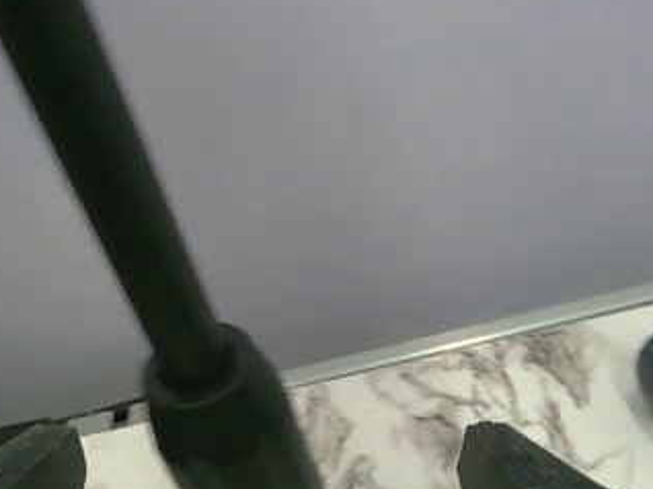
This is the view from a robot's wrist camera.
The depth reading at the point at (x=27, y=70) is 0.09 meters.
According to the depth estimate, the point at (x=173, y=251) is 0.11 meters from the camera.
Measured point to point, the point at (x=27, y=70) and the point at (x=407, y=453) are 0.22 meters apart.
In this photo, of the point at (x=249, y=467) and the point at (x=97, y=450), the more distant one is the point at (x=97, y=450).
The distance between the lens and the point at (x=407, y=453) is 0.28 meters.
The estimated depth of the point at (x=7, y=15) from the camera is 0.09 meters.
